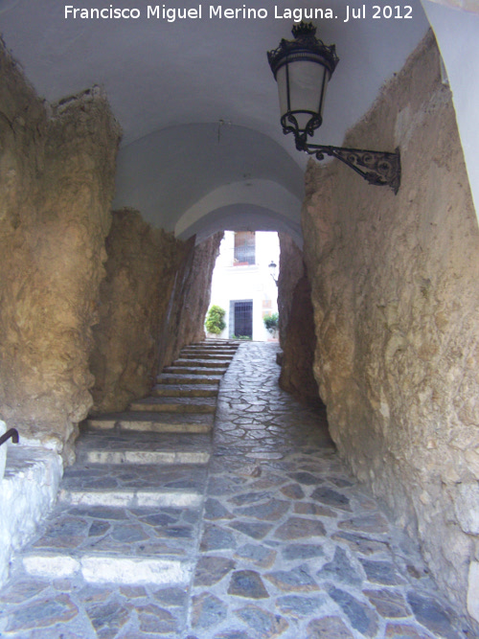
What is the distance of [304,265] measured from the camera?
8.63 meters

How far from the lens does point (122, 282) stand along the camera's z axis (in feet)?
18.6

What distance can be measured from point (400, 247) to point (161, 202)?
4.23m

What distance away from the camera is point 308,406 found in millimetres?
6375

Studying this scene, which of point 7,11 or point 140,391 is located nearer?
point 7,11

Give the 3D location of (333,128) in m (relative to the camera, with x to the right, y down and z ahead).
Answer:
(0.78, -1.58, 3.70)

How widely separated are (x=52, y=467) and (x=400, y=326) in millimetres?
2562

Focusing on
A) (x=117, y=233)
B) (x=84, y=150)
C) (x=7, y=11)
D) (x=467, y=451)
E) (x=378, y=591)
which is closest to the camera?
(x=467, y=451)

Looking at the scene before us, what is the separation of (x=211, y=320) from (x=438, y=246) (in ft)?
67.6

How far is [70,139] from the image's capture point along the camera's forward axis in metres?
3.54

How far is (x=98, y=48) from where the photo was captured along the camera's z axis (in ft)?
10.9

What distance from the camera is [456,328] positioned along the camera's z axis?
2021mm

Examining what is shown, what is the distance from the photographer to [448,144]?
209 cm

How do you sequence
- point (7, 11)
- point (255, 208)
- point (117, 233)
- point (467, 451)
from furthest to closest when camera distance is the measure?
point (255, 208) → point (117, 233) → point (7, 11) → point (467, 451)

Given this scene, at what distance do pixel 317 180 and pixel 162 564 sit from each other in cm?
337

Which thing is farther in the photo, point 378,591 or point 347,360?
point 347,360

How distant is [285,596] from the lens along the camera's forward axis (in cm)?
227

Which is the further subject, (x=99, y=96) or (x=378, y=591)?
(x=99, y=96)

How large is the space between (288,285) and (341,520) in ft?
24.9

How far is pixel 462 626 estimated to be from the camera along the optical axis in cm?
199

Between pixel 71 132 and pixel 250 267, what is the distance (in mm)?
20485

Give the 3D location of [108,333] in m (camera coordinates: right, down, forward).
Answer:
(-1.65, 0.18, 5.63)

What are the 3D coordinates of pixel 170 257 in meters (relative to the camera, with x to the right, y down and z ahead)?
(-1.05, -0.94, 6.75)
